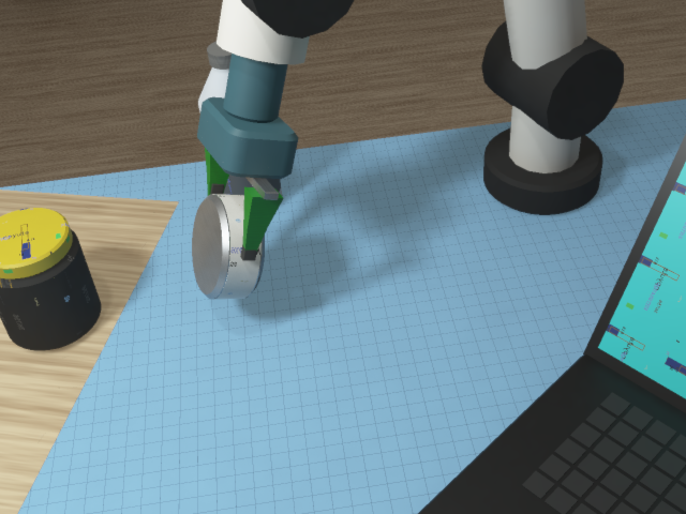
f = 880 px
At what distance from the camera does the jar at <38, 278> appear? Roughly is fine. about 70 centimeters
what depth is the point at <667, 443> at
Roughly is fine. about 63 centimeters
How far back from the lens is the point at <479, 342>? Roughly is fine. about 73 centimeters
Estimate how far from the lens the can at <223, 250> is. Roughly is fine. about 68 centimeters
